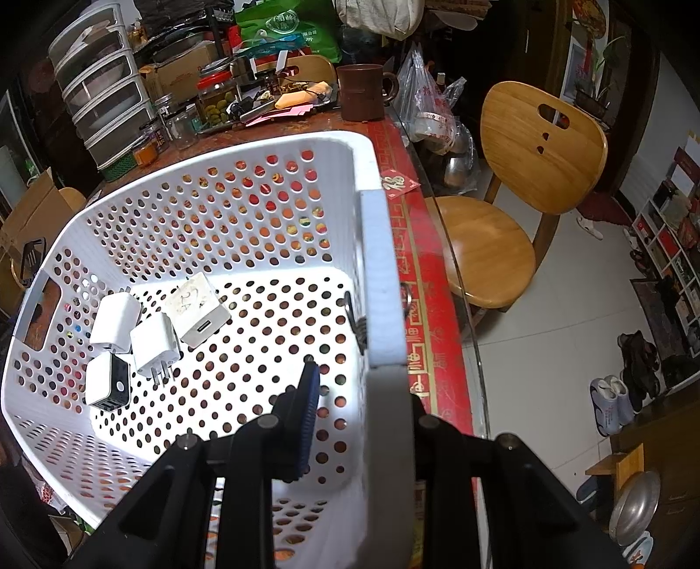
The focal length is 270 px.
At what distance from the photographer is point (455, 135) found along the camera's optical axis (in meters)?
0.669

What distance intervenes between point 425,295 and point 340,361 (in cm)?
9.4

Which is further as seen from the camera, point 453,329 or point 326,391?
point 453,329

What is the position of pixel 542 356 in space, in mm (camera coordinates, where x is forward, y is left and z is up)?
(904, -831, -236)

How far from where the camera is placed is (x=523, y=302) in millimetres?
1039

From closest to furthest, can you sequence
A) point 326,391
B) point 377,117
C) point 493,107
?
1. point 326,391
2. point 377,117
3. point 493,107

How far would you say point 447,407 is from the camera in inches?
6.90

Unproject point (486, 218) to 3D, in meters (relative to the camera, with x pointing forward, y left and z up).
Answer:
(0.776, -0.465, 0.273)

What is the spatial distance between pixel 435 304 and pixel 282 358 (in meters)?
0.132

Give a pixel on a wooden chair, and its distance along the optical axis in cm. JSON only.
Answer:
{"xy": [516, 192], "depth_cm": 66.2}

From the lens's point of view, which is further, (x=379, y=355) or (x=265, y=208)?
(x=265, y=208)

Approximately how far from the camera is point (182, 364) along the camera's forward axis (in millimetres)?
191

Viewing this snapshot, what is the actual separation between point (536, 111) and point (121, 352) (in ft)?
3.341

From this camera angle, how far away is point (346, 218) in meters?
0.179

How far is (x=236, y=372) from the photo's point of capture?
0.187m

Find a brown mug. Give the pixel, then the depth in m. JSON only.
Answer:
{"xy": [360, 91], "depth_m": 0.390}

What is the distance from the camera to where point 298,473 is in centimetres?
6.8

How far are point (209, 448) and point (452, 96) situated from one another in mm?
934

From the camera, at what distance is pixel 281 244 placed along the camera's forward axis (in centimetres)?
21.1
